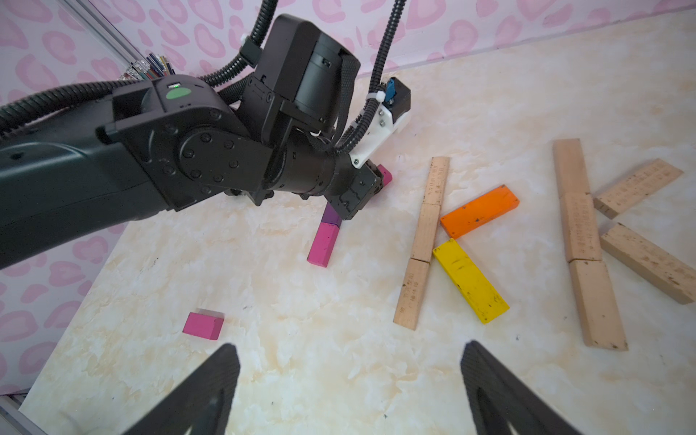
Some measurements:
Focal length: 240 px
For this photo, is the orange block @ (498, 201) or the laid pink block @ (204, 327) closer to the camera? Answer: I'd say the orange block.
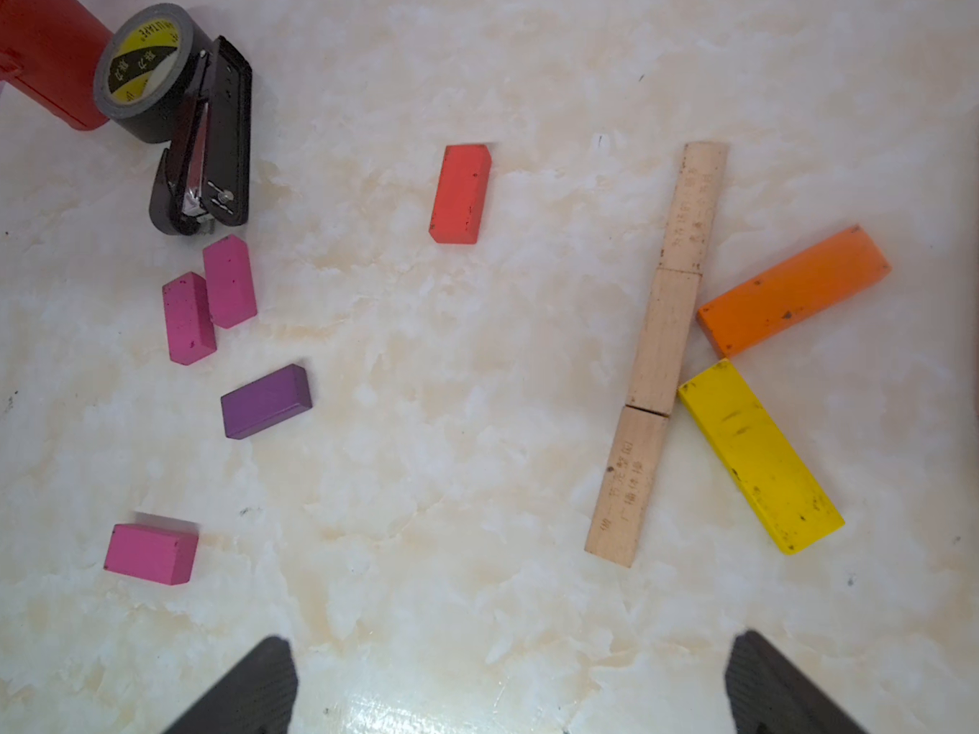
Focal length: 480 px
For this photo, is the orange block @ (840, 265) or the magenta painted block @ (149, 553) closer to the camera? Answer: I'd say the orange block.
